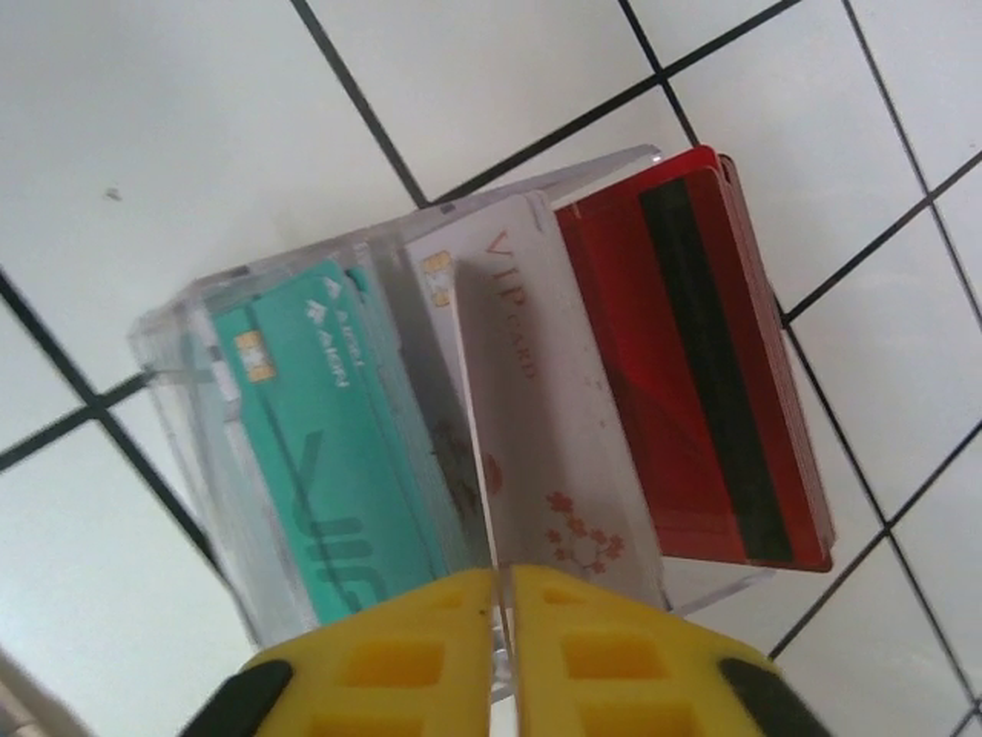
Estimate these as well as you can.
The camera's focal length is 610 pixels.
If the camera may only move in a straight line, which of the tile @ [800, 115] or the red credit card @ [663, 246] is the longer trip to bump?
the tile
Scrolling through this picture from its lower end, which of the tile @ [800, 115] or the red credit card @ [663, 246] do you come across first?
the red credit card
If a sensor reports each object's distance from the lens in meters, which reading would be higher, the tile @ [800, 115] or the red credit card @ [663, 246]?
the tile
